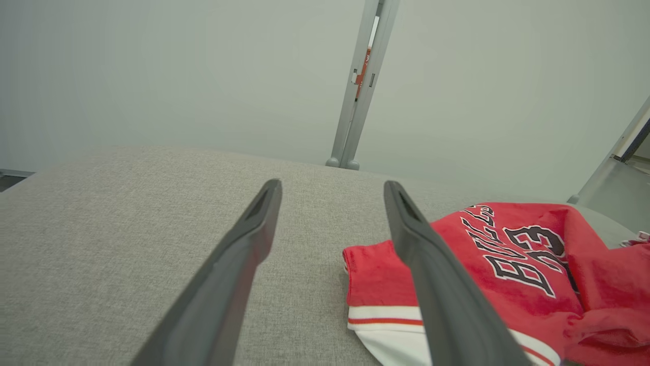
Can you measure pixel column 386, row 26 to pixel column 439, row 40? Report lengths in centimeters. Approx. 14.4 cm.
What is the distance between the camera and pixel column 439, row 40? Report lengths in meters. Approx. 0.622 m.
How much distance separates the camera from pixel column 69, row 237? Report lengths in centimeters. Approx. 21.2 cm.
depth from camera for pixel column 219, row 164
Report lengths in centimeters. Approx. 36.5 cm.
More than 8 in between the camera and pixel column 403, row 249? No.
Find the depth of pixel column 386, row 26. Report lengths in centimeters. Approx. 59.9 cm.
